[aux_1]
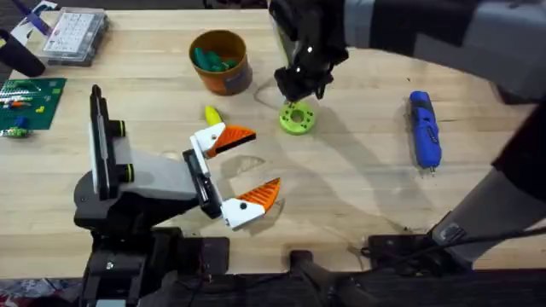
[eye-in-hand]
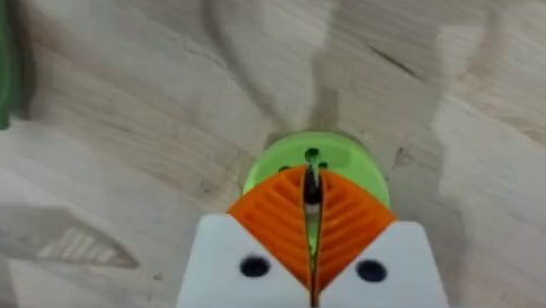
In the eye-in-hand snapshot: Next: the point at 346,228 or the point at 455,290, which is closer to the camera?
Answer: The point at 346,228 is nearer the lens.
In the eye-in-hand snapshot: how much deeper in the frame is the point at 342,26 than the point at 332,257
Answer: Roughly 7.4 centimetres.
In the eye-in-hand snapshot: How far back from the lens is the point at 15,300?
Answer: Looks like 32.0 centimetres.
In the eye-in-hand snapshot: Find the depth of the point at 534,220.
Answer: Approximately 24.9 centimetres.
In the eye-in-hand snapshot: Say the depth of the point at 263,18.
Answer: Looks like 22.3 centimetres.
